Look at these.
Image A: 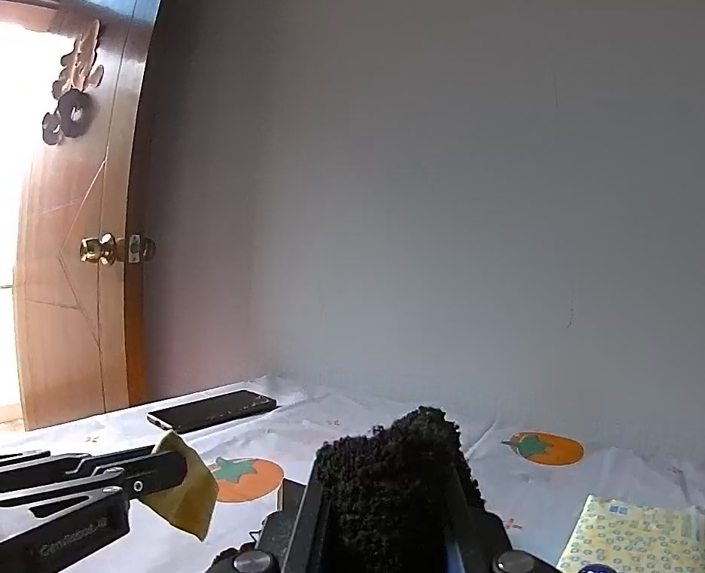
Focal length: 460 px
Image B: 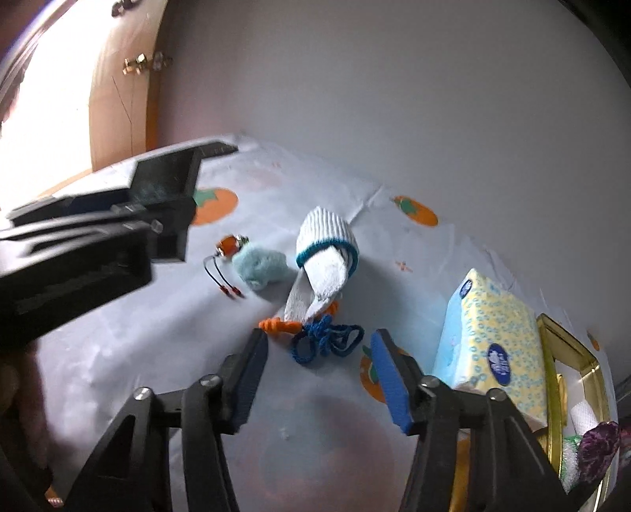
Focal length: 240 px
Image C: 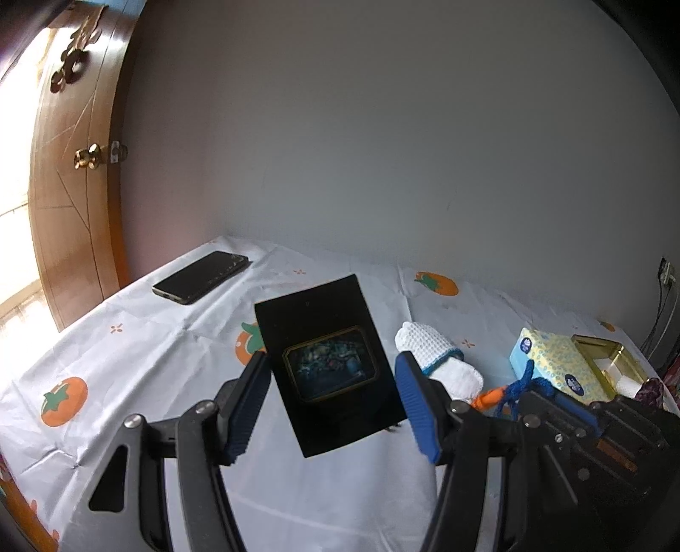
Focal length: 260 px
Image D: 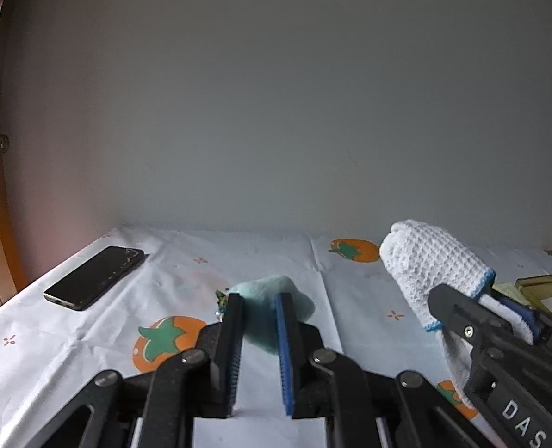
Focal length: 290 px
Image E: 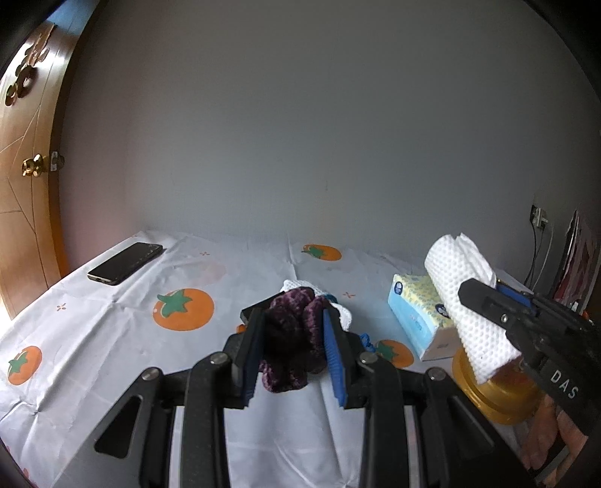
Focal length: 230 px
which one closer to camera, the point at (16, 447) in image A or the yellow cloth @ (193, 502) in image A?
yellow cloth @ (193, 502) in image A
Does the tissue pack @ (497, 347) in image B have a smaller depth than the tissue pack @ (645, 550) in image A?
yes
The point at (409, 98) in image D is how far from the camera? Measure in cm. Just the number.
42.8
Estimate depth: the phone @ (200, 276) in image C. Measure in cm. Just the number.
34.5
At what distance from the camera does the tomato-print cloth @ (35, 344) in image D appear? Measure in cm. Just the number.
18.4
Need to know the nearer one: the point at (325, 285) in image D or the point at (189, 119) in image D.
point at (325, 285) in image D
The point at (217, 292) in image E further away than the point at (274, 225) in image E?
no
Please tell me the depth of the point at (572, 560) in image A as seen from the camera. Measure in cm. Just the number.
18.3
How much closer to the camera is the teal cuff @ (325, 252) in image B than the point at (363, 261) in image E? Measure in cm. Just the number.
32.3
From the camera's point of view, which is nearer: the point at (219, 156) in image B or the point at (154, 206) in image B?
point at (154, 206) in image B
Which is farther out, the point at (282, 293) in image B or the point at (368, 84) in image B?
point at (368, 84) in image B
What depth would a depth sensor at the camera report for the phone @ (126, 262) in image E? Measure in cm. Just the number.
32.3
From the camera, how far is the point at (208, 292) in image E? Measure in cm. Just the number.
29.6
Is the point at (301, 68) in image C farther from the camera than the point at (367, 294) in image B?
yes
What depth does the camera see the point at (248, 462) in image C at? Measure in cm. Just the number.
13.9
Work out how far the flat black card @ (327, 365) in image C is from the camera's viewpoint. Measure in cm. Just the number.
11.5
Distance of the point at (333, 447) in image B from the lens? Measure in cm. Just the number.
11.0
